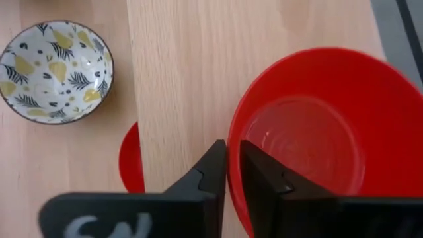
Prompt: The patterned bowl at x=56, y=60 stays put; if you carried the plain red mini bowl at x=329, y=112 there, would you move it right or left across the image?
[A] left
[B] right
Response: A

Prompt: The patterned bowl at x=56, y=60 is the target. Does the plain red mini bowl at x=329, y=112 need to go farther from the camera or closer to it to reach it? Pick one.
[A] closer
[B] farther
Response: B

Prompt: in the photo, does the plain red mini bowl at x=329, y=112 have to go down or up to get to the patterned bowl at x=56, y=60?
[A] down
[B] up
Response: B

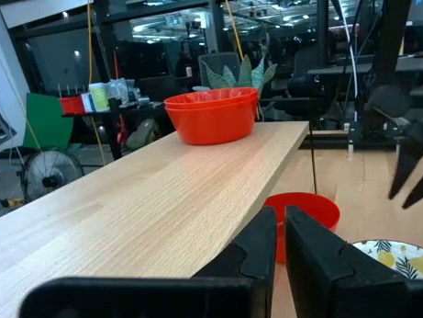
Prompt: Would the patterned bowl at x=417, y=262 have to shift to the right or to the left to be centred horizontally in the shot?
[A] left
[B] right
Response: A

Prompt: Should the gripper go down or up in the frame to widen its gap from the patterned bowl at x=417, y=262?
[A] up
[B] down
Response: A

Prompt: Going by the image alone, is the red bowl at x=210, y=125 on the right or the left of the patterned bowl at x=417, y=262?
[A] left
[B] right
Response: A

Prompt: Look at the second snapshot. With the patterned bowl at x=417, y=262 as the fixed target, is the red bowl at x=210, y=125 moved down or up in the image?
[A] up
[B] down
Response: B

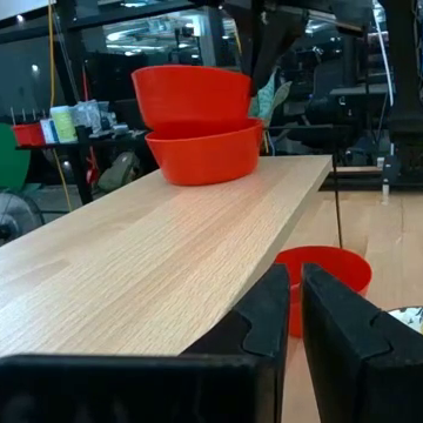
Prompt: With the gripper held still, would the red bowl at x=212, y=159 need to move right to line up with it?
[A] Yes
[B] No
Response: A

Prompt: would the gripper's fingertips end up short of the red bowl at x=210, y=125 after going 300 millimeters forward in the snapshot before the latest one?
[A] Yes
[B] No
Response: B

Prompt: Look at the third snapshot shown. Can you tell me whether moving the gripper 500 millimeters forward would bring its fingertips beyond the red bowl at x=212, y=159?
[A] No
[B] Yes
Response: B

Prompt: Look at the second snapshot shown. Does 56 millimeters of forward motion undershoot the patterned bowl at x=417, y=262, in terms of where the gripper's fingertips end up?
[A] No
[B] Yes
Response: B

